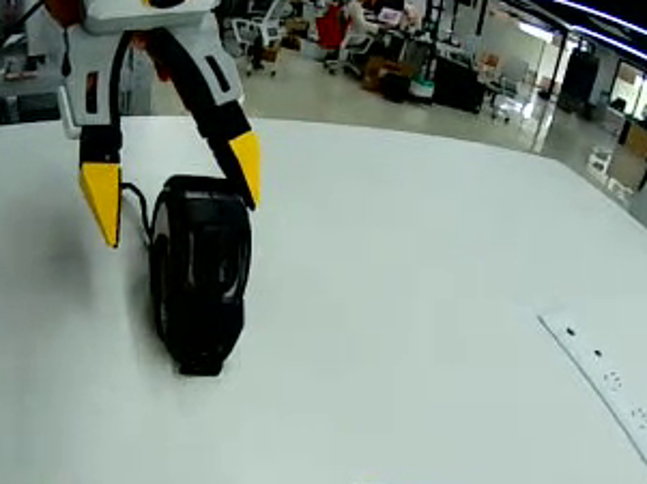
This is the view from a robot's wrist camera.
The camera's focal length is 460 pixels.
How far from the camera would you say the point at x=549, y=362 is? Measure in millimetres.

around 323 millimetres

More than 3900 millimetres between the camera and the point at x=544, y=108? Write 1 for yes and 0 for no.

1

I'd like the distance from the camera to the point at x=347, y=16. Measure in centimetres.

around 478.3 centimetres

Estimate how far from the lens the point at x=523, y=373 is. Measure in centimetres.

around 30.4 centimetres

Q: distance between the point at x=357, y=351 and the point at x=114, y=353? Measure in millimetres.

around 148 millimetres

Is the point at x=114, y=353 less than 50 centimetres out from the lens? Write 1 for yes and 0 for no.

1

